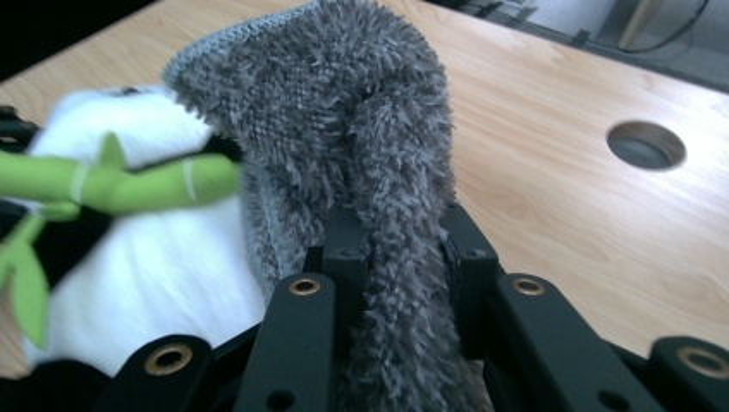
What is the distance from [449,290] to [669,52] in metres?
1.64

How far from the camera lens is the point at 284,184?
11.4 centimetres

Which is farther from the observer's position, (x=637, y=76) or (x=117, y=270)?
(x=637, y=76)

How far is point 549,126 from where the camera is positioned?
28.7 centimetres

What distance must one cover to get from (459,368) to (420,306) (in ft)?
0.05

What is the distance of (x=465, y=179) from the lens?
0.874ft

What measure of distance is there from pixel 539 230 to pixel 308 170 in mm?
183

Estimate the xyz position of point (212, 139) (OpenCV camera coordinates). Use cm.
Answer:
(-6.6, -2.9, 16.2)

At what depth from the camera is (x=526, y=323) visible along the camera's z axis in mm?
62

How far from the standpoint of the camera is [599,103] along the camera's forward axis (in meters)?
0.29

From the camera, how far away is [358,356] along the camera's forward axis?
0.249 ft

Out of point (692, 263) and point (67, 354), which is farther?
point (692, 263)

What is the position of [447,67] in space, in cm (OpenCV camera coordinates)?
(7.7, -12.6, 33.9)

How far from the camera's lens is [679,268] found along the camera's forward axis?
21.4 cm

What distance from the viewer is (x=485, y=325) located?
7.5 cm

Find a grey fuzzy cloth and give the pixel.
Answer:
(361, 129)

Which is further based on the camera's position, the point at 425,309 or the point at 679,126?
the point at 679,126

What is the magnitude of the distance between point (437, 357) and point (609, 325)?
0.583 ft
